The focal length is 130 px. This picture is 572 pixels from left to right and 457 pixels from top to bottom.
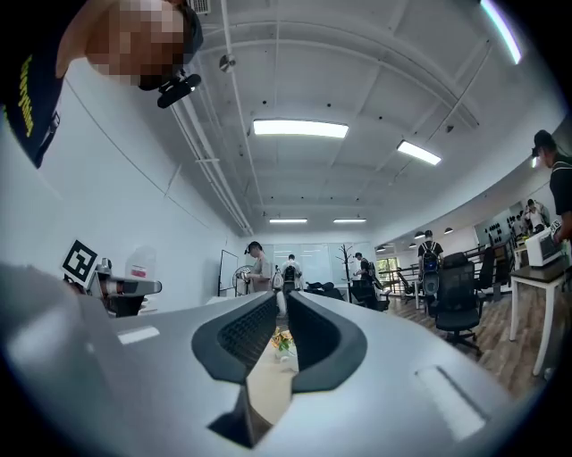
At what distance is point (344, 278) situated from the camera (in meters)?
4.74

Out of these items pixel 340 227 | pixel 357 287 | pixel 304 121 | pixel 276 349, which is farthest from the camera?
pixel 340 227

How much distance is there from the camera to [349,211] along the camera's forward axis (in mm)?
5374

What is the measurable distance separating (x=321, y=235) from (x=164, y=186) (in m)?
5.04

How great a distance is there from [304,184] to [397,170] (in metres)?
2.85

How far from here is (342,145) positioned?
2607 millimetres

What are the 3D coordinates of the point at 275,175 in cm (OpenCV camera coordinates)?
(-26.5, -140.7, 357.3)

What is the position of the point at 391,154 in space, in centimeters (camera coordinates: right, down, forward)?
(260.7, -176.0, 257.9)

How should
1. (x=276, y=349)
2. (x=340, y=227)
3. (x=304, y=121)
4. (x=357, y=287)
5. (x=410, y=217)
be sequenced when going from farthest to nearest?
(x=340, y=227), (x=410, y=217), (x=357, y=287), (x=304, y=121), (x=276, y=349)

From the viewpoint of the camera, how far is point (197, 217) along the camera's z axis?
241.9 centimetres

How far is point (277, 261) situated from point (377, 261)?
14.182 feet

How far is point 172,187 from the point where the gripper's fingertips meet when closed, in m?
2.43

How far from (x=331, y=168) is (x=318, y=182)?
0.65 m

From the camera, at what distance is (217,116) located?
5.902 feet

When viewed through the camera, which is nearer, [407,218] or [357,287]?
[357,287]

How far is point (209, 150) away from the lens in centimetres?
162.9

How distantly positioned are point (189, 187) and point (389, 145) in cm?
433.6

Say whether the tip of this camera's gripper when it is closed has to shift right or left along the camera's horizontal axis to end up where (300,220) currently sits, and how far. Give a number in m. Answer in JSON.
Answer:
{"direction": "right", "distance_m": 0.488}

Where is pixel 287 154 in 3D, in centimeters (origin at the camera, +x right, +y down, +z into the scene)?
(4.5, -167.3, 293.5)

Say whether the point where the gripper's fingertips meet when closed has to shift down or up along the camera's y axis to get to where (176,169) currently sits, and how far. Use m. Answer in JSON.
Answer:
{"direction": "up", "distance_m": 0.973}

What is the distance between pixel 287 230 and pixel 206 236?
3.23 m

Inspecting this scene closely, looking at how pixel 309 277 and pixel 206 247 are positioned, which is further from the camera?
pixel 309 277

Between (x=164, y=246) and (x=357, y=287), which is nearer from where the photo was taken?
(x=164, y=246)

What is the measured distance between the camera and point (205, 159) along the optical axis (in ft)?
5.64

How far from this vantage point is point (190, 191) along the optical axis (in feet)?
7.09

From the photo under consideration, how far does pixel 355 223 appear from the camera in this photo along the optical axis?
546.5 cm

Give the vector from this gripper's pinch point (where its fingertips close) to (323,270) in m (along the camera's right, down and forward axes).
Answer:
(1.429, 1.591, 4.773)
